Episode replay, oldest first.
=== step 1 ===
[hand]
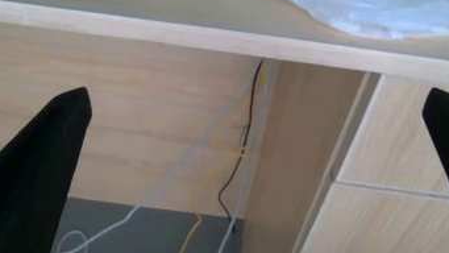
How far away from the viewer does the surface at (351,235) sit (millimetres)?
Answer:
446 millimetres
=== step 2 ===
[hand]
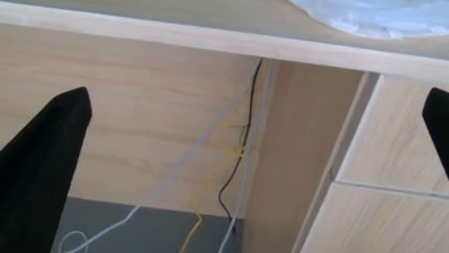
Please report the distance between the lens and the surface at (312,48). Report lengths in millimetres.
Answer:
275 millimetres
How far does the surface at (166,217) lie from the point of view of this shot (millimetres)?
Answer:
1220 millimetres
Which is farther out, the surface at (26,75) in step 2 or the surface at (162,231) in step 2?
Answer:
the surface at (162,231) in step 2
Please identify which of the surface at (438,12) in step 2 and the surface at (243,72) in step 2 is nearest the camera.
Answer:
the surface at (438,12) in step 2
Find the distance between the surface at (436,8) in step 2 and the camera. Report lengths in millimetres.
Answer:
286 millimetres
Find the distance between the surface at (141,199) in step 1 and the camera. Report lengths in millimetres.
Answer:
1236 millimetres
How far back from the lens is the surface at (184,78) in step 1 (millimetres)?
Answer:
913 millimetres
